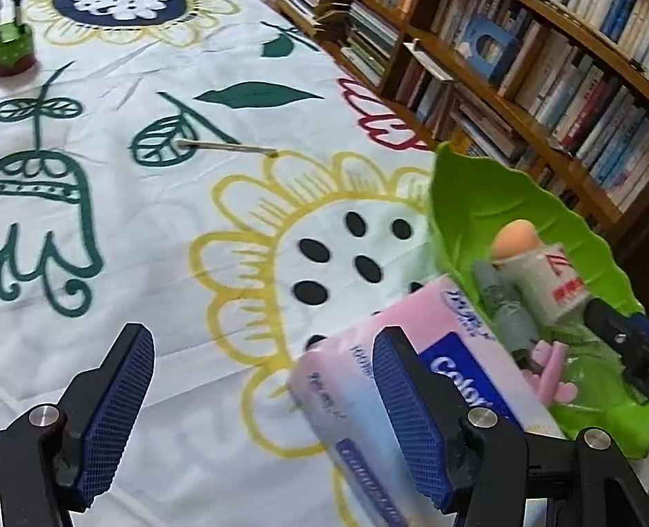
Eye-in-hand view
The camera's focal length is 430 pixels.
Prompt: Could you estimate how far the spot at 153,117 is from the camera, in centimeters? Answer in JSON.
Response: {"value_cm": 26.7}

Prompt: Distance of the spot at 548,104 from the lens, in centimeters? Answer in JSON.
Response: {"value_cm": 82.8}

Prompt: Based on this photo, what's the distance between the spot at 605,294 and the spot at 400,516, in centimeters? Answer in JSON.
Response: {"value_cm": 24.7}

Prompt: How much distance lies between the spot at 153,117 and the spot at 310,59, point to point, in centimeters? Answer in JSON.
Response: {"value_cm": 19.7}

